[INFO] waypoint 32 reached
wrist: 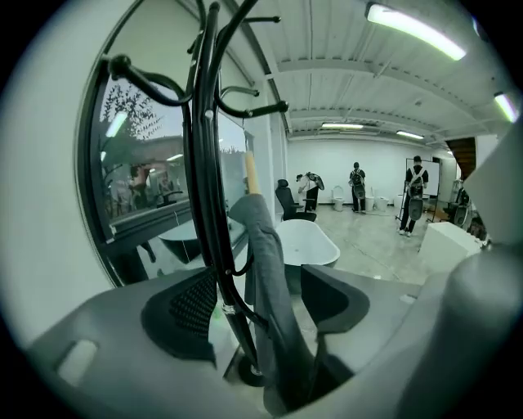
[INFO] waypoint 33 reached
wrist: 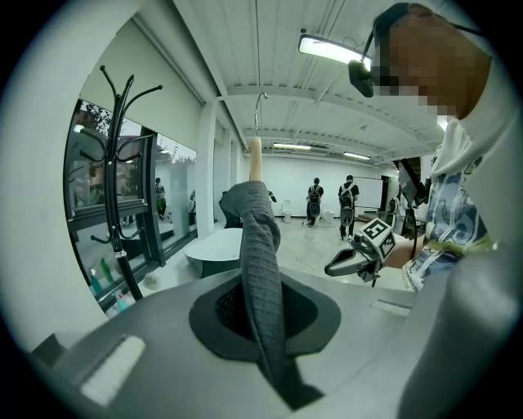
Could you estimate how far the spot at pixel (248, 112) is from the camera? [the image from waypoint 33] 2.28 m
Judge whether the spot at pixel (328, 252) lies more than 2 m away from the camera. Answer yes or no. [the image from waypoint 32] No
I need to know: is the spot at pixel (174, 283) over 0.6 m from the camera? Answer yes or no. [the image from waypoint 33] Yes
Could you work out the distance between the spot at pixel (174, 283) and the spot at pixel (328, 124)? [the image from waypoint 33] 4.01 m
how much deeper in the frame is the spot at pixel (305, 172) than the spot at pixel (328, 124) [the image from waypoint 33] 2.07 m
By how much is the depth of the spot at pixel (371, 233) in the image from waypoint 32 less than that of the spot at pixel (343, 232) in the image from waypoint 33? 0.81 m
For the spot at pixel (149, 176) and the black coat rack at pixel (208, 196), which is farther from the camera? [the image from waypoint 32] The spot at pixel (149, 176)
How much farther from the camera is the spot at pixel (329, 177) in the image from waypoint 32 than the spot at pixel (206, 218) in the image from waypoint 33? 2.22 m
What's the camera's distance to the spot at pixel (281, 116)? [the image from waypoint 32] 2.64 m
